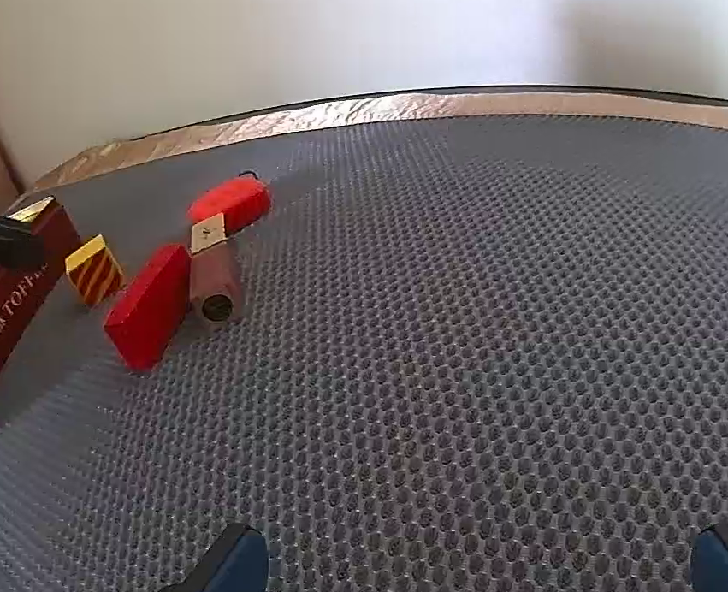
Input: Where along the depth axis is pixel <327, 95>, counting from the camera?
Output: 54.8 centimeters
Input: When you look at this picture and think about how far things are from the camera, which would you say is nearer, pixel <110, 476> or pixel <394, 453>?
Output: Pixel <394, 453>
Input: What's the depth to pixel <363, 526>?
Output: 13.8 centimeters
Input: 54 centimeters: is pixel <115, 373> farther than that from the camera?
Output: Nope
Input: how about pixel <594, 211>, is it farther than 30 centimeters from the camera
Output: Nope
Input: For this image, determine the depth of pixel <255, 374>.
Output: 20.1 centimeters
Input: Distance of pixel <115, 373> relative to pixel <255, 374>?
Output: 8.5 centimeters
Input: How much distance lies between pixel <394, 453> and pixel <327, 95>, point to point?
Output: 47.7 centimeters
